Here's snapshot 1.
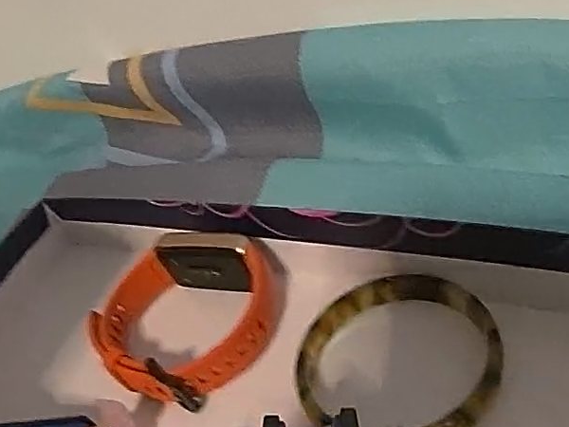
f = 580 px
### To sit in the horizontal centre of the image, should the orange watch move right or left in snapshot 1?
Right

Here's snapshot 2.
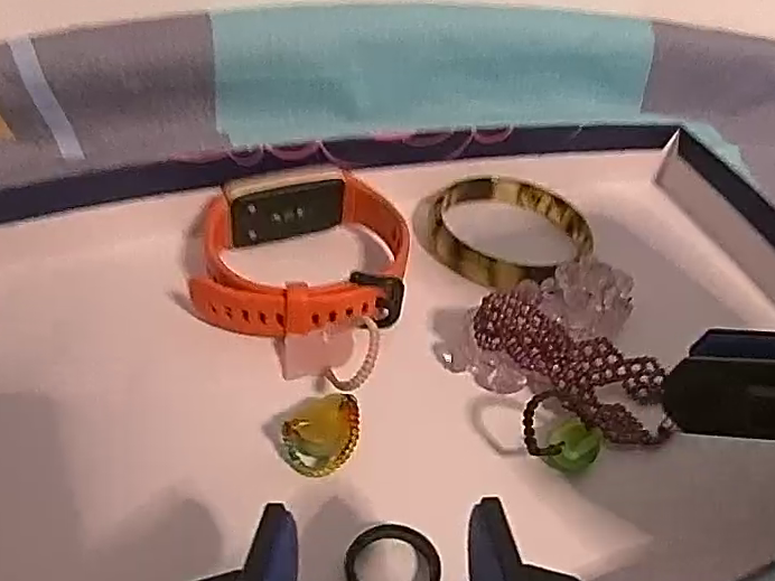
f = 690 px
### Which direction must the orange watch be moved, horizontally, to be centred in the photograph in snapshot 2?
Right

